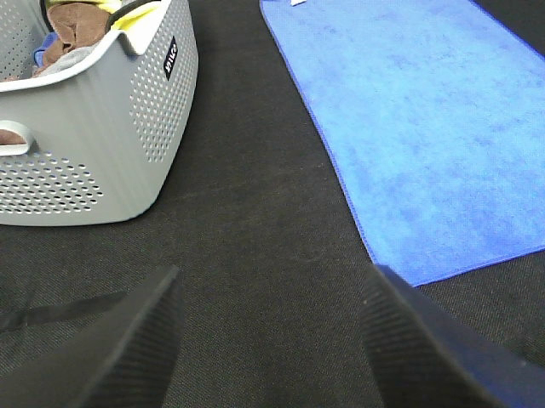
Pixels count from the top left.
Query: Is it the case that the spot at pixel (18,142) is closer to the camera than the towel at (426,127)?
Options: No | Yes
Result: Yes
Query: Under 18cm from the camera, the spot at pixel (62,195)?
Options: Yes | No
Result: No
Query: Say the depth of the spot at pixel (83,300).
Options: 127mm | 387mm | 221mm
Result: 387mm
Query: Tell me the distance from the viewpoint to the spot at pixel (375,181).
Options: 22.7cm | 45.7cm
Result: 45.7cm
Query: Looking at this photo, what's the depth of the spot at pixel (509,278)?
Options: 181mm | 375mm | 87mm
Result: 375mm
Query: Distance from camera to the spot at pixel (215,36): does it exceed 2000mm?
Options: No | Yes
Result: No
